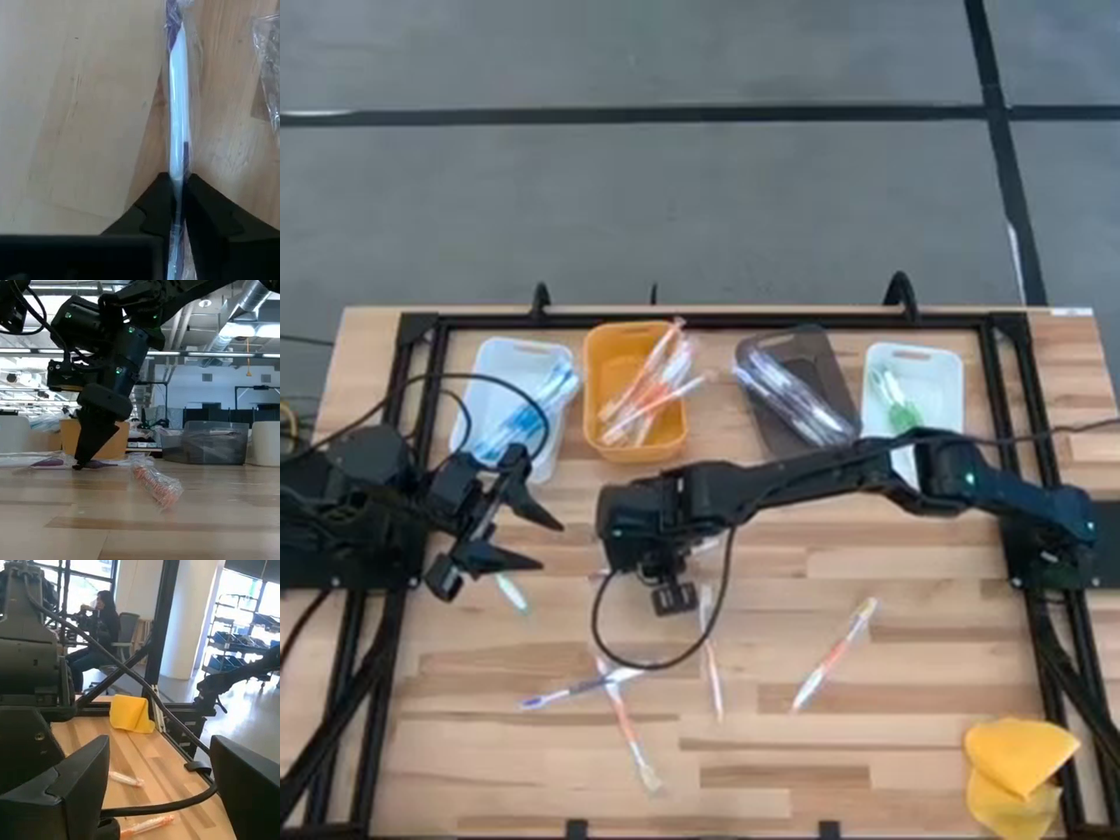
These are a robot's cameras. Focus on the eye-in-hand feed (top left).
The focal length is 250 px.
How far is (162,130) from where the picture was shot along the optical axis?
9.2 centimetres

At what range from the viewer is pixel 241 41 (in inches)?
3.54

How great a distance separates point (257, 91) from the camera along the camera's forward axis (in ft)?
0.296

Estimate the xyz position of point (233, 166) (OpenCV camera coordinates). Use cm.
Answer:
(3.5, 1.0, 9.1)

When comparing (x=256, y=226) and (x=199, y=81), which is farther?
(x=199, y=81)

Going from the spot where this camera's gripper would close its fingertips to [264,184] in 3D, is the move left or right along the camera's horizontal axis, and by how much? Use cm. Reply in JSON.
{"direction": "right", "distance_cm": 2.9}

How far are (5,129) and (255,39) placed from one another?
97mm

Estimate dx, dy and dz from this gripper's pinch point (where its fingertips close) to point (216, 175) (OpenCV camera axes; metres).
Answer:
(0.011, -0.006, -0.017)

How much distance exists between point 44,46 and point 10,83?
0.71 inches

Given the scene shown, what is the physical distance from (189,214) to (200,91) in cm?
4.5

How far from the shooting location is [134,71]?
92mm

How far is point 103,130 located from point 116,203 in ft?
0.089

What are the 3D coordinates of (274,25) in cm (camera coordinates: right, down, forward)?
(4.9, -4.2, 8.9)

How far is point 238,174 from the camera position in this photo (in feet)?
0.300

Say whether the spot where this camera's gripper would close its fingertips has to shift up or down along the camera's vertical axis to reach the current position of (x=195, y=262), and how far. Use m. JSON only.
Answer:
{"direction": "down", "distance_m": 0.023}

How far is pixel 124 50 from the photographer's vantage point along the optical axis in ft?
0.301

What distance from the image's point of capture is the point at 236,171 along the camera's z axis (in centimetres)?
9.1

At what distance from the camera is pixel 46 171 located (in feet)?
0.306

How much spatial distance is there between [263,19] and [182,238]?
86 millimetres

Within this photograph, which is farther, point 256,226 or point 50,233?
point 50,233

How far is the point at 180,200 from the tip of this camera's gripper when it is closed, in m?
0.018

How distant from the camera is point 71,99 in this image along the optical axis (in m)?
0.093

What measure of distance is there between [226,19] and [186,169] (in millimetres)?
57

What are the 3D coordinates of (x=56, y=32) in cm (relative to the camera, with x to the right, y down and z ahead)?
(-3.0, -3.9, 9.2)

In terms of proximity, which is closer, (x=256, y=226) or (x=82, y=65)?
(x=256, y=226)
